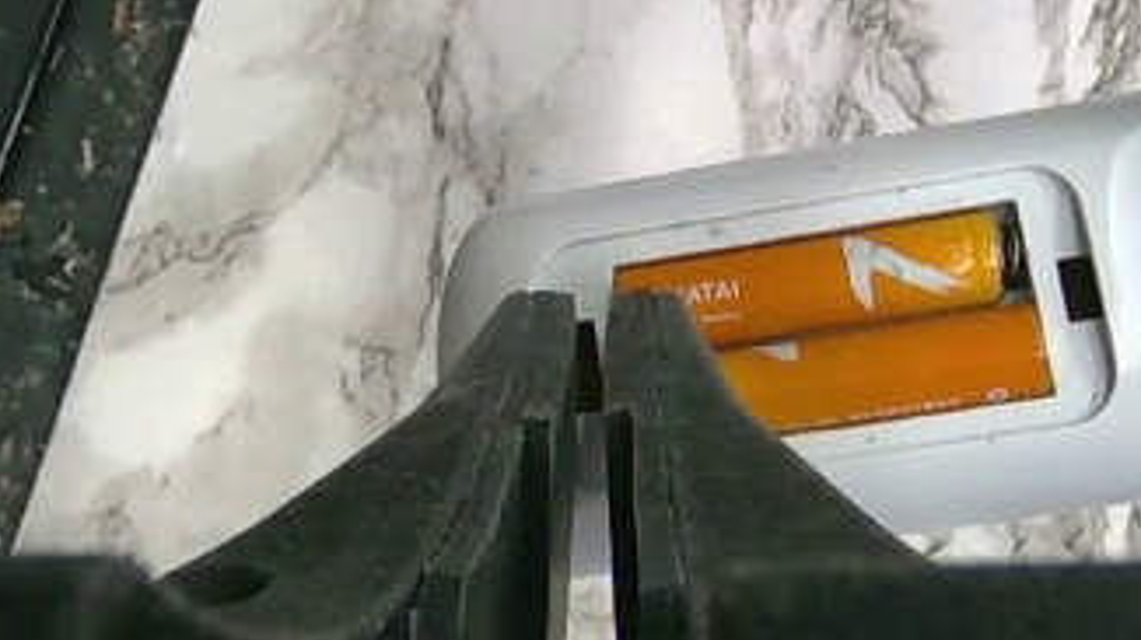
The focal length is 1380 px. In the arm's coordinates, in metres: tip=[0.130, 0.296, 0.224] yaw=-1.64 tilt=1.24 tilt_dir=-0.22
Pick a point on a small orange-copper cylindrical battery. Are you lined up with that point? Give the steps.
Small orange-copper cylindrical battery: pixel (915, 267)
Where the gripper would land, going straight down: (272, 492)
Gap right in the picture ~ 0.029 m
Gap up in the picture ~ 0.005 m
Picture right, in the arm's axes = (cos(yaw), sin(yaw)) = (cos(-1.64), sin(-1.64)) = (-0.069, -0.998)
Picture up, in the arm's axes = (-sin(yaw), cos(yaw)) = (0.998, -0.069)
Move = gap right * picture right + gap up * picture up = 0.029 * (-0.069, -0.998) + 0.005 * (0.998, -0.069) = (0.003, -0.029) m
New position = tip + move = (0.130, 0.296) + (0.003, -0.029) = (0.133, 0.267) m
Length of the move = sqrt(0.003**2 + (-0.029)**2) = 0.029 m
Lined up (within 0.02 m)? 0.029 >= 0.02, so no
